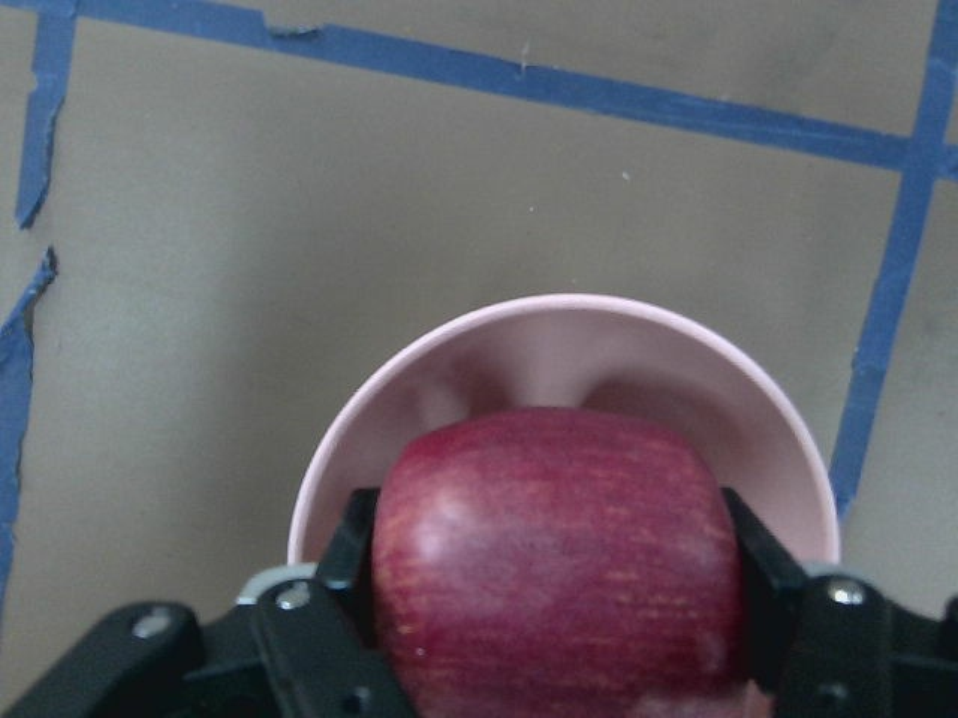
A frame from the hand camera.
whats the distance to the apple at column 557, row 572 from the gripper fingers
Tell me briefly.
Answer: Straight-line range from the fingertips to the apple at column 557, row 572: 4.0 cm.
